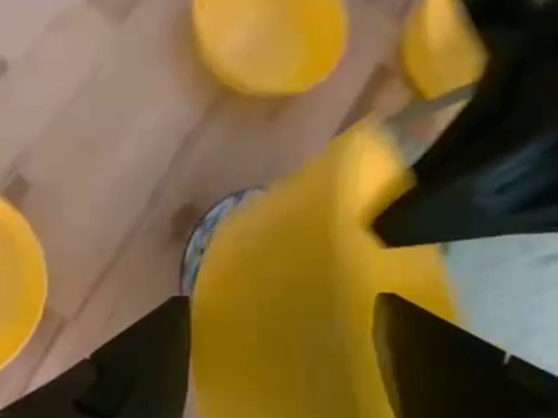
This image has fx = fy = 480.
Q: What's the distance to pixel (386, 124) from the camera position in centimeters? A rough figure will do.
A: Approximately 44 cm.
Q: What distance separates pixel (481, 194) from the camera in centimeters? A rough figure will do.
A: Approximately 16 cm.
Q: Measure pixel (213, 171) to pixel (386, 124), straight line. Measure in centimeters. A rough figure will do.
A: Approximately 17 cm.
